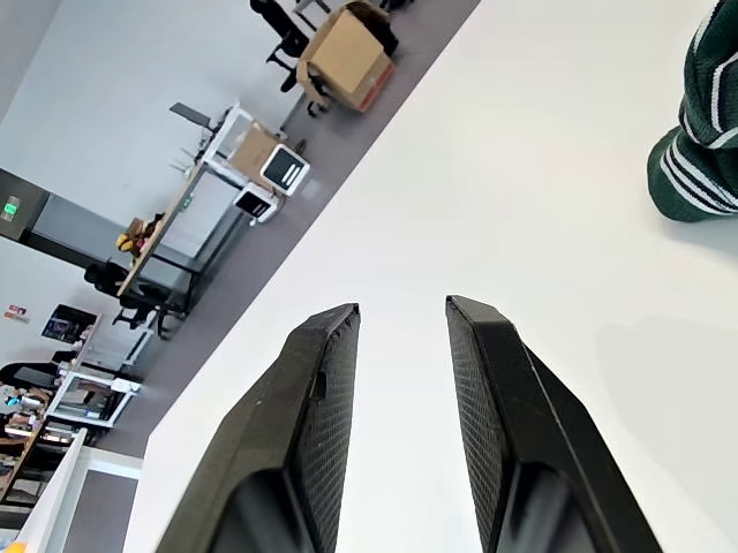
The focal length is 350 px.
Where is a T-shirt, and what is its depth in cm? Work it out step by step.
Position in the image: (703, 138)
Edge pixels: (692, 38), (692, 221)
Apparent size = 221 - 38 = 183 px
True size: about 8.2 cm
Distance from the camera = focal length * true size / apparent size = 350 * 8.2 / 183 = 15.7 cm
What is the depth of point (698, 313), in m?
0.159
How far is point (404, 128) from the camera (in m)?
0.450
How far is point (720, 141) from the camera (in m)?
0.144
